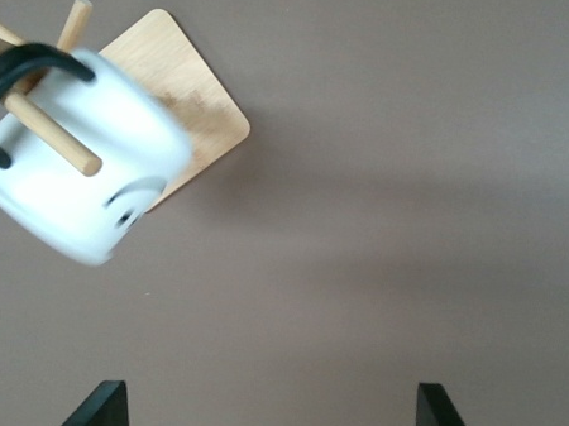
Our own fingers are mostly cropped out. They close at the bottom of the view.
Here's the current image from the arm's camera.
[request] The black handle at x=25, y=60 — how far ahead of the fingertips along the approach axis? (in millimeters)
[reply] Something like 59 millimeters.
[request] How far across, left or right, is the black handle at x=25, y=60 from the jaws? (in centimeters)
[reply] It's 11.1 centimeters left.
